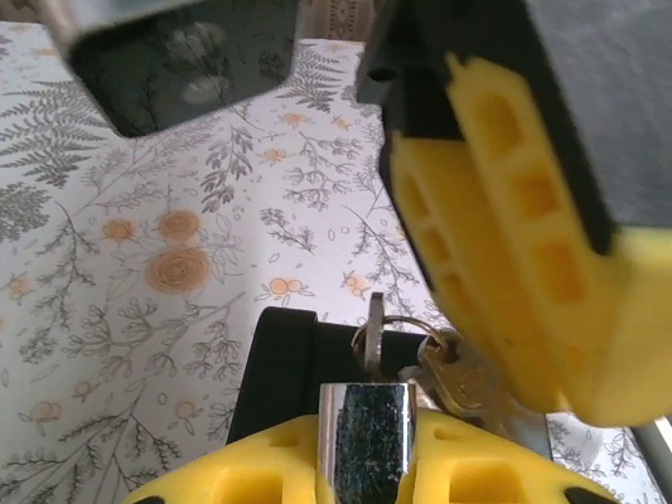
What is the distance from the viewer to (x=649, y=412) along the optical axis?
0.076 meters

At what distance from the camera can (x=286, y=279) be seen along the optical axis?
318mm

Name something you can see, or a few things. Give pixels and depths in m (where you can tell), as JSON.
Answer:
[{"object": "silver key", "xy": [375, 321]}, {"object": "small silvery metal padlock", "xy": [368, 452], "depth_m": 0.070}]

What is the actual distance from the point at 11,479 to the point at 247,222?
196 mm

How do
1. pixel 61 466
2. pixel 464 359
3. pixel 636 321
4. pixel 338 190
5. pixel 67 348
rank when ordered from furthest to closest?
1. pixel 338 190
2. pixel 67 348
3. pixel 61 466
4. pixel 464 359
5. pixel 636 321

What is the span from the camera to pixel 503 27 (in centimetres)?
6.3

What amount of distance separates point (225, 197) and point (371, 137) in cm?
14.6

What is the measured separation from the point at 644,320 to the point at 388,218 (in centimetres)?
30.6

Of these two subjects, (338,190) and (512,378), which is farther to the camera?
(338,190)

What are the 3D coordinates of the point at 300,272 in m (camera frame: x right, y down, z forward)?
(-0.023, 0.014, 0.322)

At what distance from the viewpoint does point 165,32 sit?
81 mm

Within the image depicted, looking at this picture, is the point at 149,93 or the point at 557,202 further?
the point at 149,93

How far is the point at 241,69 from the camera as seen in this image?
0.331 feet

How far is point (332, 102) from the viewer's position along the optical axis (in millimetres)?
471

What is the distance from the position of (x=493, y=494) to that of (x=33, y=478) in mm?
234

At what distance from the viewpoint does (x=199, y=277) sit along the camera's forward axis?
31.3cm

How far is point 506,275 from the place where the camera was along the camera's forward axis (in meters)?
0.098

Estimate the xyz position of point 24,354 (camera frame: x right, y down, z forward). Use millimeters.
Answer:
(-167, 55, 267)
